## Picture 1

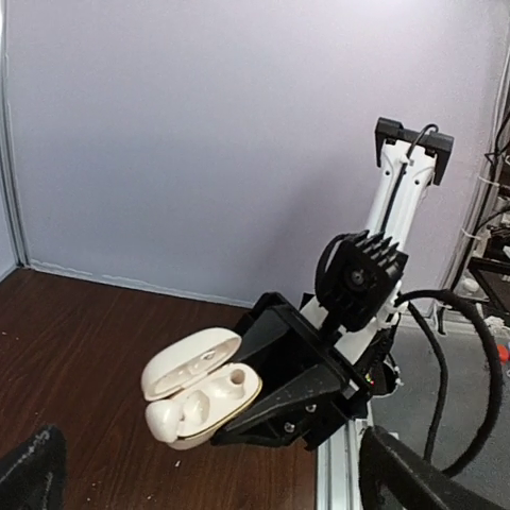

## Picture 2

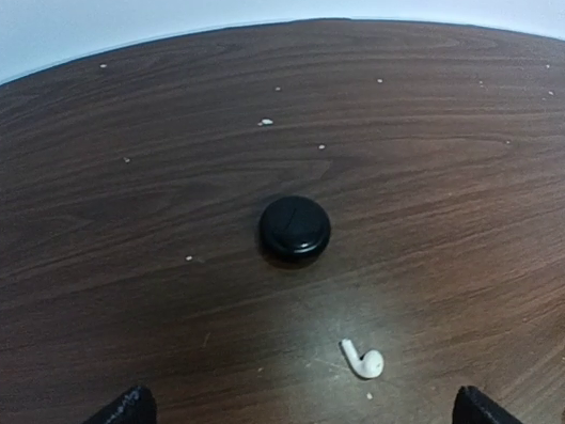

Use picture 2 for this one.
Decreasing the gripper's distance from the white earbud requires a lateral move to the right.
